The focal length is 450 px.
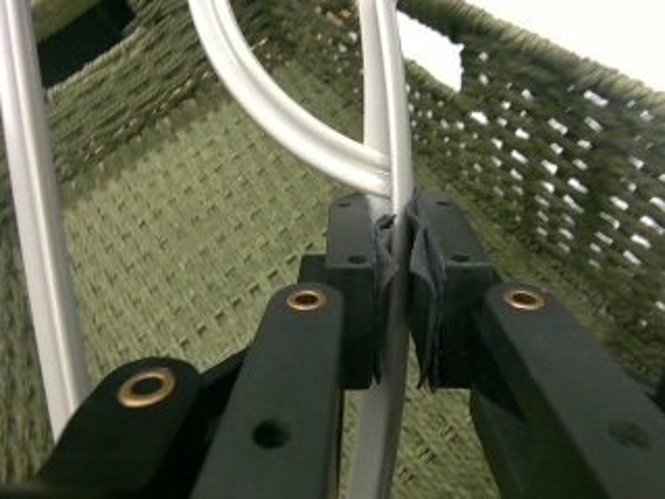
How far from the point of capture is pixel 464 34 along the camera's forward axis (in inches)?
6.38

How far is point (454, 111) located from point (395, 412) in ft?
0.509

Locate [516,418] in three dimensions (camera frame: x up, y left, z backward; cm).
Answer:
(-2.7, -2.9, -6.9)

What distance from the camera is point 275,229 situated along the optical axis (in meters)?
0.276

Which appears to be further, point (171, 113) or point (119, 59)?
point (171, 113)

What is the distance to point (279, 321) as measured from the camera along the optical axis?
2.76 inches

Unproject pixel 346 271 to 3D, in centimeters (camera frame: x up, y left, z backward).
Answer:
(-0.4, -0.2, -8.0)

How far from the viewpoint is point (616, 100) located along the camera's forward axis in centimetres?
12.5

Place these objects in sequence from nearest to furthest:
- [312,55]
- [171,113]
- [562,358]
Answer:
[562,358]
[312,55]
[171,113]

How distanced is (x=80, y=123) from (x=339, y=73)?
185 millimetres

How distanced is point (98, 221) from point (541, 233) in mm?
281

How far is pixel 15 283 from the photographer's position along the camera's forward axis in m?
0.304

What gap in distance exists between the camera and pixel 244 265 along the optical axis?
269 millimetres

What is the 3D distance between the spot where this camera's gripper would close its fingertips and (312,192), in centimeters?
17.9

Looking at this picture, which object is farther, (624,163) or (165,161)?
(165,161)

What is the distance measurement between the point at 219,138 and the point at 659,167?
10.74 inches

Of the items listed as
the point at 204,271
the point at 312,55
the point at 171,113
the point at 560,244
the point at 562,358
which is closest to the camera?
the point at 562,358

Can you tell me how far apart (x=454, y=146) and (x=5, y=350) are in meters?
0.264

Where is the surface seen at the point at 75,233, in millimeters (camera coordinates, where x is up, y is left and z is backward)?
(11, 174, -317)

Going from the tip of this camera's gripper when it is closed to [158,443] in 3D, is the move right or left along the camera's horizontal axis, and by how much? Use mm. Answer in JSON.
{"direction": "left", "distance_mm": 37}

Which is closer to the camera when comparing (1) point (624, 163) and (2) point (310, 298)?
(2) point (310, 298)

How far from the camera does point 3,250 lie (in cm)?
31.4

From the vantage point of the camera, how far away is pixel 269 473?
0.153 ft

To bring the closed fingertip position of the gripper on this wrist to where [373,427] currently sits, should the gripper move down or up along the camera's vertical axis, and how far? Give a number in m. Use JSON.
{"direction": "down", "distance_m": 0.036}

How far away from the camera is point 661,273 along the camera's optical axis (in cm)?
15.4

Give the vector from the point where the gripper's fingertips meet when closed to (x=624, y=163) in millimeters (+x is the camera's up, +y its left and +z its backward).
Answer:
(29, -76, -26)

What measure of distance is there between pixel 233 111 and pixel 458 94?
19.3 centimetres
